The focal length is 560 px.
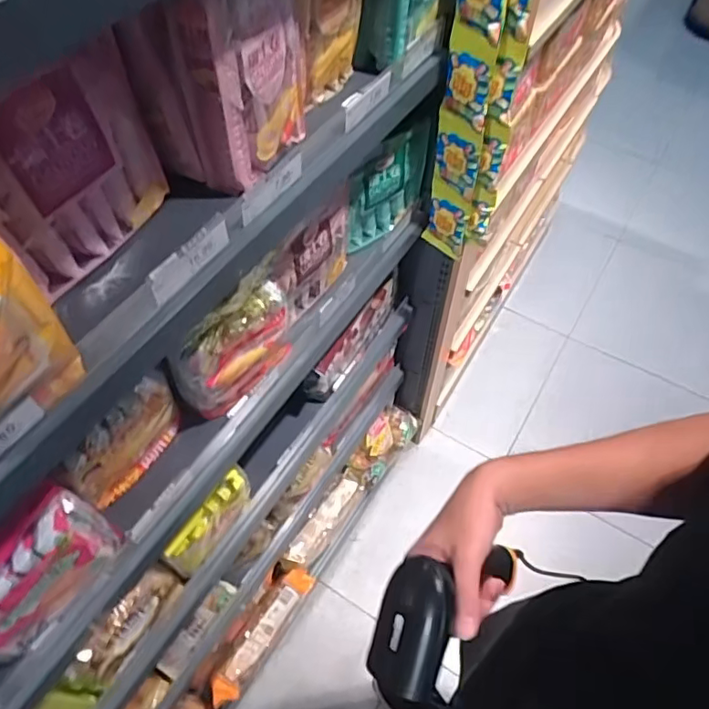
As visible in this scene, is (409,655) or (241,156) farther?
(241,156)

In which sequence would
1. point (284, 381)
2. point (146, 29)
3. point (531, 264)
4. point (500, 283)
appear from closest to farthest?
1. point (146, 29)
2. point (284, 381)
3. point (500, 283)
4. point (531, 264)

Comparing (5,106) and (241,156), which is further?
(241,156)

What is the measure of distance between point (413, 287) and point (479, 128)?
1.541 ft

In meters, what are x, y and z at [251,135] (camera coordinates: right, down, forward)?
(-0.105, -0.222, 0.567)

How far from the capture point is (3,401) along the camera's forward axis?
15.82 inches

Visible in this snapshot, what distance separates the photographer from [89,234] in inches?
20.86

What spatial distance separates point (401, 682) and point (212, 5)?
55.1 cm

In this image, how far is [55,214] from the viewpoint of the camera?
498 millimetres

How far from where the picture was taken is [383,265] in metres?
1.00

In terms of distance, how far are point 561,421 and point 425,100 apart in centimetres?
152.4

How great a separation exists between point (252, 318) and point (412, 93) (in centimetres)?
39.3

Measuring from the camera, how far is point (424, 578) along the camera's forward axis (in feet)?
1.50

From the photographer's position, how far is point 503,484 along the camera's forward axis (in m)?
0.51

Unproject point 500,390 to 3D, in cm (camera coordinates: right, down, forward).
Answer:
(51.7, 12.6, 197.6)

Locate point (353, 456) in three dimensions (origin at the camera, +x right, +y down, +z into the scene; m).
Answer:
(-0.002, 0.265, 1.452)

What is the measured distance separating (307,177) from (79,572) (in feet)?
1.61

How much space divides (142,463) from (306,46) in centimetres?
54.2

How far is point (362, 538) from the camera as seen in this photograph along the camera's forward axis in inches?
64.93

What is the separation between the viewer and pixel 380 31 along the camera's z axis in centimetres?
68.5

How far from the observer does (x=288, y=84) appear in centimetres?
58.5

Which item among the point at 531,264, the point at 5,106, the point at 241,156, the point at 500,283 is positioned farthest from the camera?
the point at 531,264
